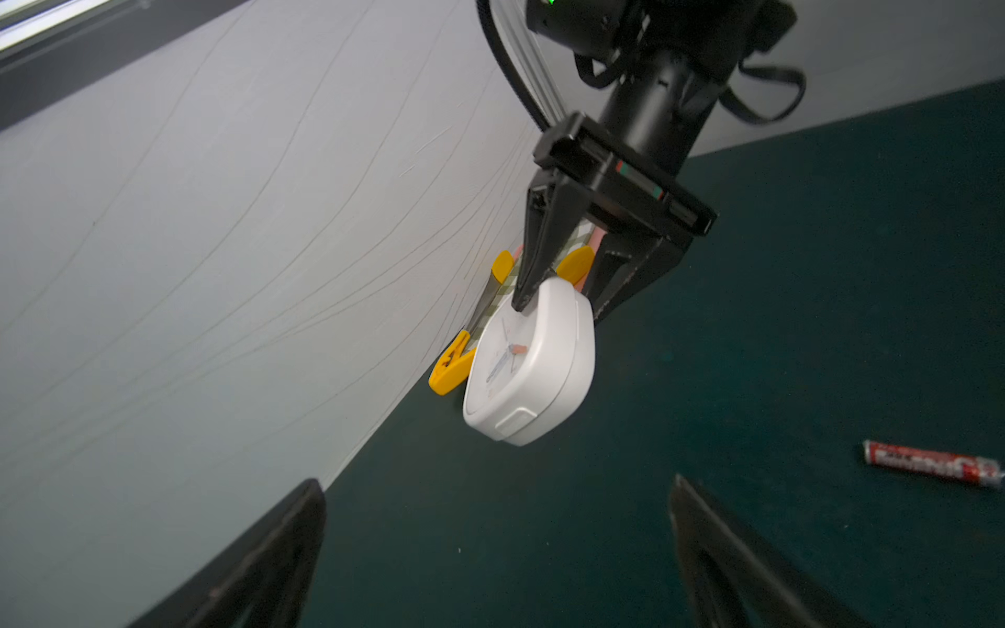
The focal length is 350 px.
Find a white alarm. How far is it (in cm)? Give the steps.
Pixel: (532, 369)
Opposite edges: (509, 442), (561, 279)
Size in pixels = √((561 - 509)² + (442 - 279)²) = 171 px
Actual size ≈ 8.1 cm
Depth = focal length × actual size / size in pixels = 350 × 8.1 / 171 = 16.6 cm
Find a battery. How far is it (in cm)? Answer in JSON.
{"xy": [908, 461], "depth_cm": 20.0}
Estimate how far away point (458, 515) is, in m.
0.360
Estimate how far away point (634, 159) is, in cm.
17.1
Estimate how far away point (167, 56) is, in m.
0.440
